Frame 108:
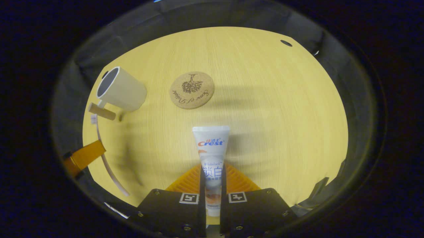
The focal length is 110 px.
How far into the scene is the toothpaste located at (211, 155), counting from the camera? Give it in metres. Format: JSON {"estimate_m": 0.120}
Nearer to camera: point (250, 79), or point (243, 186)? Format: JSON {"estimate": "point (243, 186)"}
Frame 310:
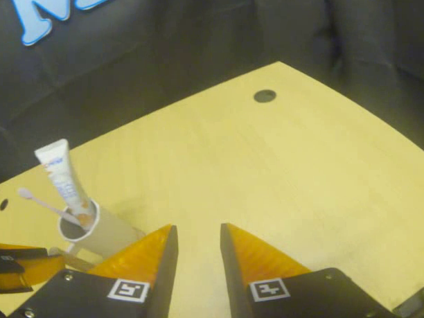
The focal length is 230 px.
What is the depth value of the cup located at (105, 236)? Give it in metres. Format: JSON {"estimate_m": 0.225}
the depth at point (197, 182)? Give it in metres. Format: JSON {"estimate_m": 0.361}
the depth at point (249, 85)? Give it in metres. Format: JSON {"estimate_m": 0.540}
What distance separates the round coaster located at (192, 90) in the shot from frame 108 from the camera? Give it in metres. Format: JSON {"estimate_m": 0.192}
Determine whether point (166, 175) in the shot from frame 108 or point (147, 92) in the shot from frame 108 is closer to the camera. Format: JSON {"estimate": "point (166, 175) in the shot from frame 108"}
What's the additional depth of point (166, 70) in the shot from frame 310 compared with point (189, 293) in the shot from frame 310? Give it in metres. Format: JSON {"estimate_m": 0.311}
